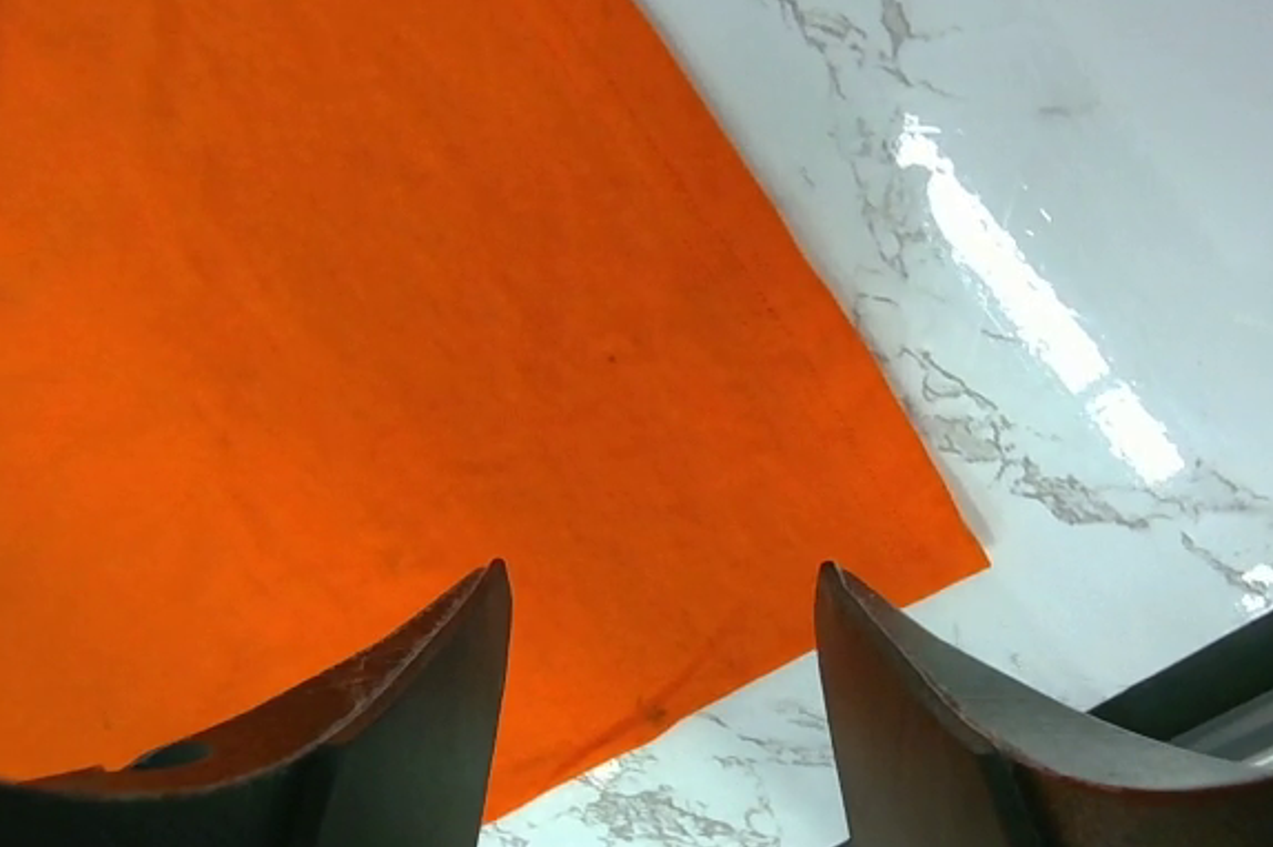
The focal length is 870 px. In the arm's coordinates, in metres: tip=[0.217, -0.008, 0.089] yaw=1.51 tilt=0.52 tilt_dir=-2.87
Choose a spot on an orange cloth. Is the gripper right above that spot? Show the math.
Orange cloth: at (380, 278)
Where the gripper would land: (718, 434)
Offset right in the picture ≈ -0.087 m
Offset up in the picture ≈ 0.038 m
Picture right, in the arm's axes = (cos(yaw), sin(yaw)) = (cos(1.51), sin(1.51)) = (0.061, 0.998)
Picture up, in the arm's axes = (-sin(yaw), cos(yaw)) = (-0.998, 0.061)
Move = offset right · picture right + offset up · picture up = -0.087 · (0.061, 0.998) + 0.038 · (-0.998, 0.061) = (-0.043, -0.085) m
Target = tip + move = (0.217, -0.008) + (-0.043, -0.085) = (0.174, -0.093) m
Distance to move = √((-0.043)² + (-0.085)²) = 0.095 m
Lined up (within 0.02 m)? 0.095 ≥ 0.02, so no
